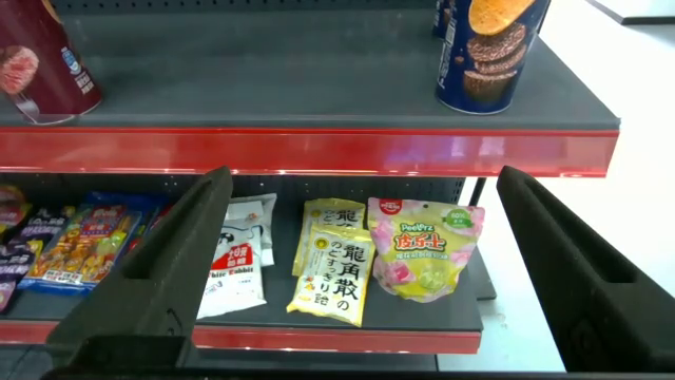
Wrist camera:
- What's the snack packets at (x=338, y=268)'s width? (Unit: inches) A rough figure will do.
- 5 inches
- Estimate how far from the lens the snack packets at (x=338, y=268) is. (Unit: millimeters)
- 673 millimeters
